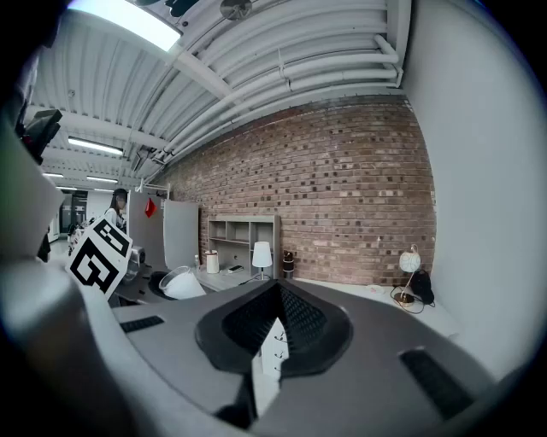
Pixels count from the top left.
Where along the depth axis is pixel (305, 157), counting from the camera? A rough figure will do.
110 centimeters.
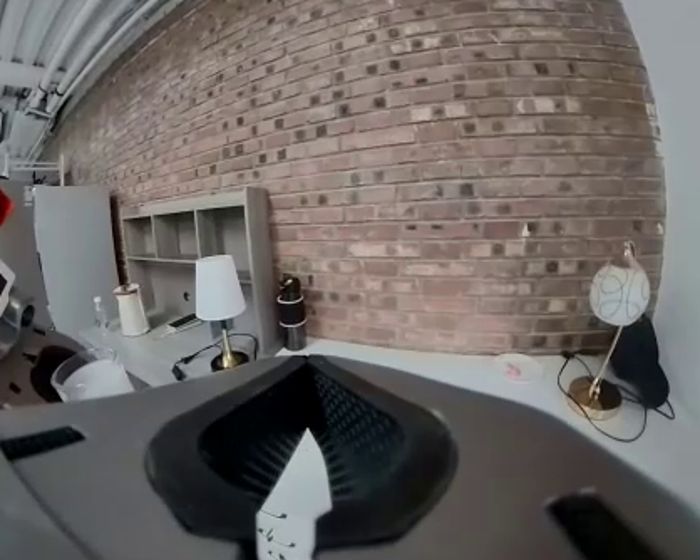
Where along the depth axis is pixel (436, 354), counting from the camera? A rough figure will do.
84 centimeters.
